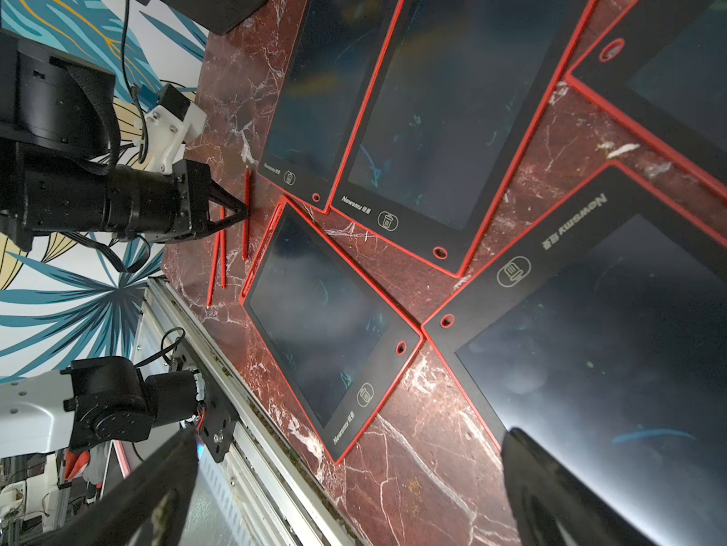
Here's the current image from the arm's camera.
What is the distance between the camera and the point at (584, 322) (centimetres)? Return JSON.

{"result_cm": 17.2}

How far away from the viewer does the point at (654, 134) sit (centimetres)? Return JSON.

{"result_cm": 15.8}

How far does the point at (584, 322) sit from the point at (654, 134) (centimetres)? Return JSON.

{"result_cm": 9.3}

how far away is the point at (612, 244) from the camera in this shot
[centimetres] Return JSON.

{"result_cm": 16.6}

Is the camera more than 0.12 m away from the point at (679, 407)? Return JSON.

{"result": true}

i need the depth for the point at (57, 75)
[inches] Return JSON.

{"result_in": 7.3}

